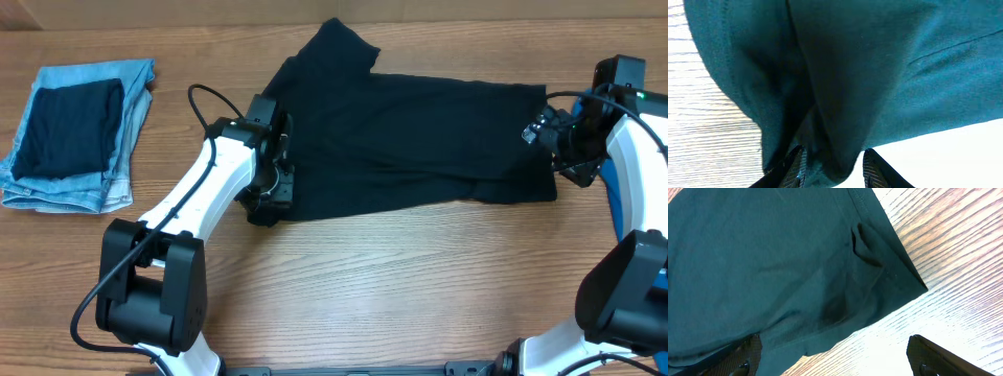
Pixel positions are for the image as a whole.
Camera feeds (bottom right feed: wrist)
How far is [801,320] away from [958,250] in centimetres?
20.6

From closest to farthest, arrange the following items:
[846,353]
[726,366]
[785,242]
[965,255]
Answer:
1. [726,366]
2. [965,255]
3. [785,242]
4. [846,353]

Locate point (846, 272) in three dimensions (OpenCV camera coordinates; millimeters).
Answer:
(15, -10, 207)

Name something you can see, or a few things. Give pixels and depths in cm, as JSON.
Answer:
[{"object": "pale wood-grain table", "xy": [960, 266], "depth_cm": 17.9}]

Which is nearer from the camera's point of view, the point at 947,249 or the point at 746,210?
the point at 947,249

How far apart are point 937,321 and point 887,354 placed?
0.244ft

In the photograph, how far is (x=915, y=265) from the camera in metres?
0.188

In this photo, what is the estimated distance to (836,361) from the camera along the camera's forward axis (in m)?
0.246

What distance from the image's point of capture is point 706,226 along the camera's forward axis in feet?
0.765

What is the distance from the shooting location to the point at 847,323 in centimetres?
22.0

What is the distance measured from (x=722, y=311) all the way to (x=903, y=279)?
0.888 ft

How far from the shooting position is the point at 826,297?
0.728 ft

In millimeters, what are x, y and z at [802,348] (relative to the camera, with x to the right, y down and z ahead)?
(-46, 98, 247)

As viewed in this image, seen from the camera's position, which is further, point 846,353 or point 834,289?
point 846,353

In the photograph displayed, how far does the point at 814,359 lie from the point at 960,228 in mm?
247

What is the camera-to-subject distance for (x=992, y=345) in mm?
193

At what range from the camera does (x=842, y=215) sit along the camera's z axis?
191mm

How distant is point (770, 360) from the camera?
266mm
